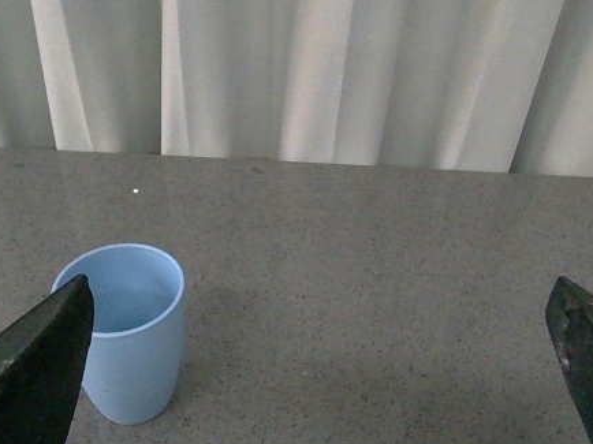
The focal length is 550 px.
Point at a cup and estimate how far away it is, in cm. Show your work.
Pixel: (135, 282)
Opposite edges: (106, 246), (159, 413)
Apparent size = √((159 - 106)² + (413 - 246)²) = 175 px
Real size ≈ 11.7 cm
Depth = focal length × real size / apparent size = 550 × 11.7 / 175 = 36.8 cm
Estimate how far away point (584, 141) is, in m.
0.64
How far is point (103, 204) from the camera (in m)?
0.59
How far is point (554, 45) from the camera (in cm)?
59.3
